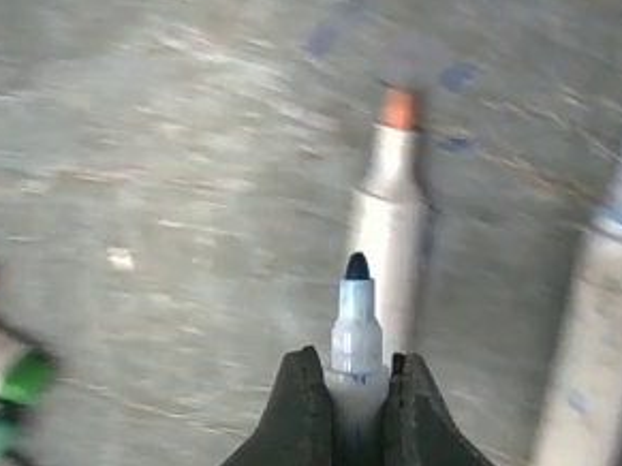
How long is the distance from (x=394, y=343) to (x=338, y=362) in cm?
6.2

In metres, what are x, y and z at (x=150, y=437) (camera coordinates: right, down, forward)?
(-0.036, 0.047, 0.214)

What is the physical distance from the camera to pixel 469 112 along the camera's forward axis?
181 mm

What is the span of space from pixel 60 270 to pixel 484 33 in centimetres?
10.6

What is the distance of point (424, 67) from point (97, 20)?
0.069m

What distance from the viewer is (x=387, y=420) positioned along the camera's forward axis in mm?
111

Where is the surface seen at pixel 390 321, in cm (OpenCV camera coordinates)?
(1.7, 1.8, 19.0)

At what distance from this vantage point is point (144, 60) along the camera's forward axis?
0.640 feet

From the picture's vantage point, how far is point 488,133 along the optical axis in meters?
0.180

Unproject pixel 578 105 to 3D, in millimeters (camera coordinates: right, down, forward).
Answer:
(51, -24, 175)

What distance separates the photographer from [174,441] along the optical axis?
0.698 feet

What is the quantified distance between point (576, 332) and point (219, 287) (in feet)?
0.249

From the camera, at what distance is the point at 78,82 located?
7.88 inches

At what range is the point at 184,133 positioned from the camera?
196mm

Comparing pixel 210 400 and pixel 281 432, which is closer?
pixel 281 432

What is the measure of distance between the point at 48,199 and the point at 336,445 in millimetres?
124

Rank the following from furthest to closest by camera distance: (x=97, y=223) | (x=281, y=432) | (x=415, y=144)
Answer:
1. (x=97, y=223)
2. (x=415, y=144)
3. (x=281, y=432)

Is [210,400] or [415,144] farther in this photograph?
[210,400]

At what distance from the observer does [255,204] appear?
0.196 m

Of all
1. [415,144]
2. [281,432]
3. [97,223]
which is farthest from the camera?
[97,223]

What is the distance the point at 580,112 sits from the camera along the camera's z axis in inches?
6.89
